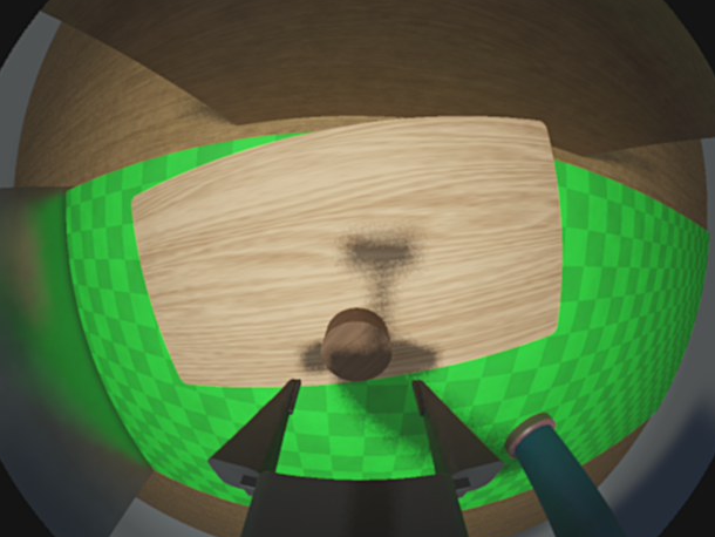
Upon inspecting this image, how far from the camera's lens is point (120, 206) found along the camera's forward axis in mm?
213

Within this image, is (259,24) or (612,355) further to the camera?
(259,24)

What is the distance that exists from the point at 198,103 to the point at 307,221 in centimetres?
114.9

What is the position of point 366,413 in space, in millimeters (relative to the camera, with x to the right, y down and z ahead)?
(10, 168, 260)

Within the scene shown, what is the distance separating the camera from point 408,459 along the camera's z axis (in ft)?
0.92

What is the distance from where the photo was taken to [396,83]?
0.58m

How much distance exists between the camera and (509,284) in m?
0.23

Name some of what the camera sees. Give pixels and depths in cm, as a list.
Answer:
- cylinder (356, 345): 20.4 cm

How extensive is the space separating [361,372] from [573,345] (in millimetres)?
293

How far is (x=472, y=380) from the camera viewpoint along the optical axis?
0.822ft

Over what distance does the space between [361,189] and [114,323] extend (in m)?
0.40

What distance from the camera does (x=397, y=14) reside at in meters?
0.29

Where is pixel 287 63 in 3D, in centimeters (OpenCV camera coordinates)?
(-17.2, -50.3, 46.2)

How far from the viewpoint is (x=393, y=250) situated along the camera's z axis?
0.726 feet

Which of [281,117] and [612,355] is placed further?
[281,117]

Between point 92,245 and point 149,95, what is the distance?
49.99 inches

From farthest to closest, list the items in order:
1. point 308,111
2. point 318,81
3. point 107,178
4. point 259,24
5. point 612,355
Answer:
point 308,111
point 318,81
point 259,24
point 612,355
point 107,178

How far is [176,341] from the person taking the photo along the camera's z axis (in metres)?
0.25
